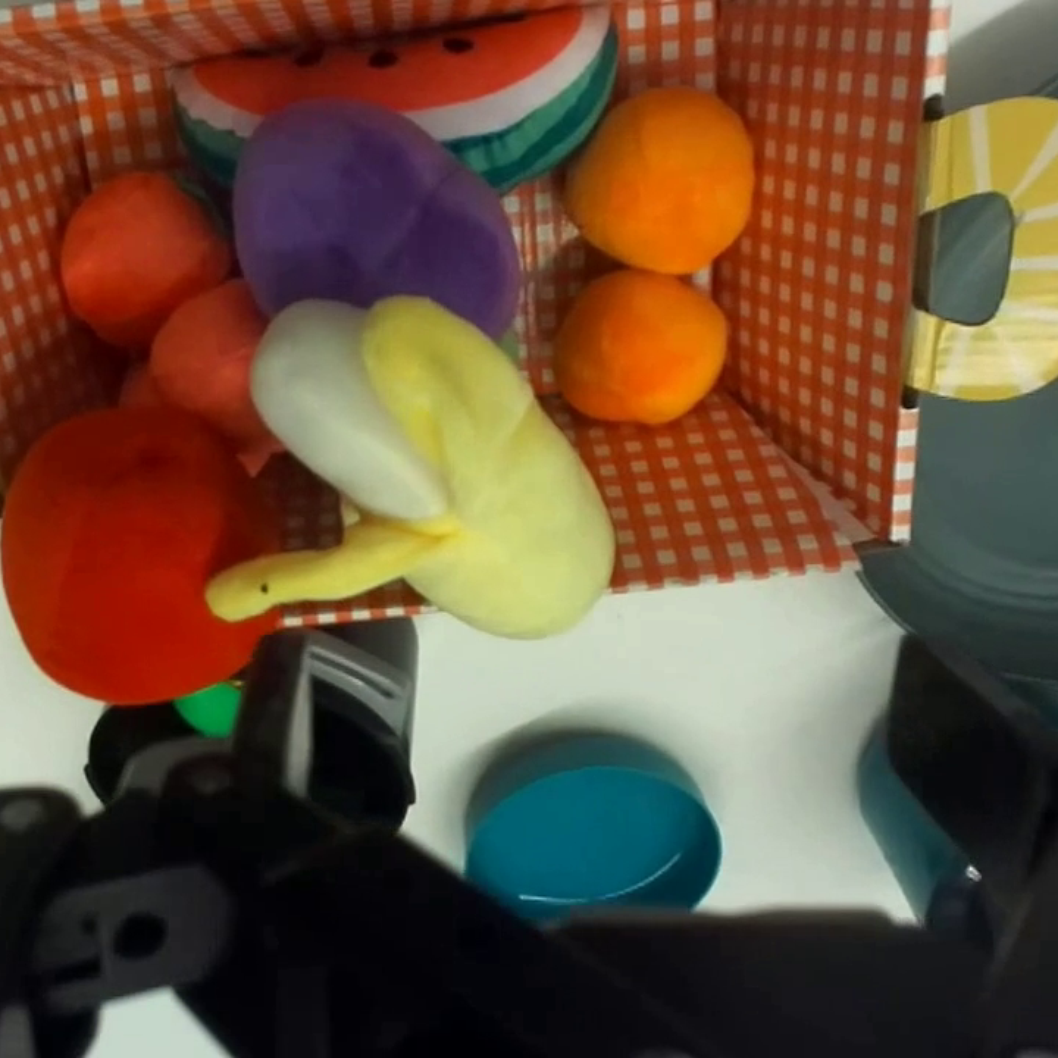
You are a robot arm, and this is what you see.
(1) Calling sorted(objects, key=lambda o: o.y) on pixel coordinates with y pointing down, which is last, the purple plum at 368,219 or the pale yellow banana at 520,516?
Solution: the pale yellow banana
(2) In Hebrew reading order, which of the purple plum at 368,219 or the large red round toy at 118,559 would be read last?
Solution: the large red round toy
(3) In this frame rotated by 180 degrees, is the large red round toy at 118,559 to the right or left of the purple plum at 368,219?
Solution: right
